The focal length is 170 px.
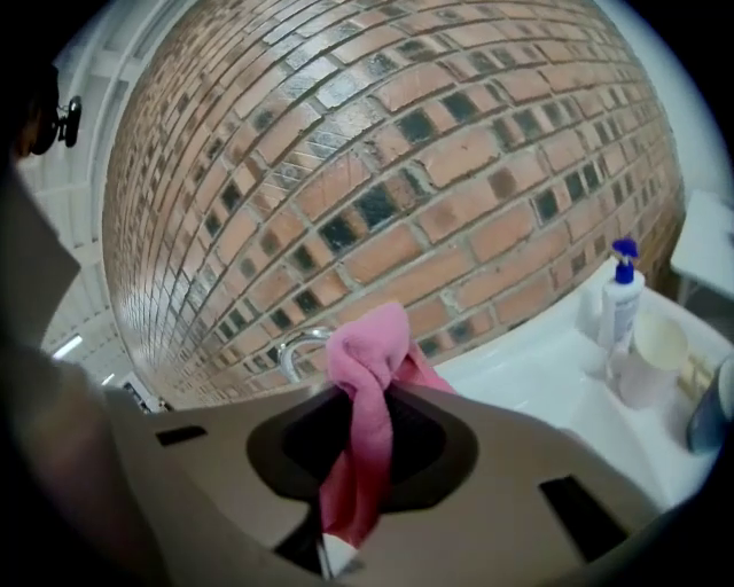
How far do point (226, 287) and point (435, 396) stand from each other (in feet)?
1.37

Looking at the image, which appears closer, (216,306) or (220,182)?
(220,182)

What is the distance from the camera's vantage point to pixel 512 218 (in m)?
0.20

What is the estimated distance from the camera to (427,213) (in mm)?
218

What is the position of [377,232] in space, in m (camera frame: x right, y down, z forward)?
(0.016, -0.084, 0.237)

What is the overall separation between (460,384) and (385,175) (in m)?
0.36

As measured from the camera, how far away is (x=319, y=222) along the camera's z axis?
242 millimetres

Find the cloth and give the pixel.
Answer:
(367, 373)

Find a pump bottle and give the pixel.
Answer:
[619,302]

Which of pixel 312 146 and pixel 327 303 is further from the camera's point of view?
pixel 327 303

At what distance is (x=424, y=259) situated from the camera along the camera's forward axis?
0.24 meters

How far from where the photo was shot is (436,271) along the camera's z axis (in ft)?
0.81

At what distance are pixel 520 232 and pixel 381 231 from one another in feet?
0.70

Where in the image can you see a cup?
(653,345)

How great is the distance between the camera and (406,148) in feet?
0.62

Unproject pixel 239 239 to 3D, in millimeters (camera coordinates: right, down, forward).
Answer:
(-233, -96, 269)

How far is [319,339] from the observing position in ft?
0.71

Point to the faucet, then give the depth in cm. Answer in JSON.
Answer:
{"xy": [286, 357], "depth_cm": 23.3}

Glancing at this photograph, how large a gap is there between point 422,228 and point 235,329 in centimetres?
45.9

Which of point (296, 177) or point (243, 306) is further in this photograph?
point (243, 306)

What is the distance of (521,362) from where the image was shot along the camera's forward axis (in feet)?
0.75
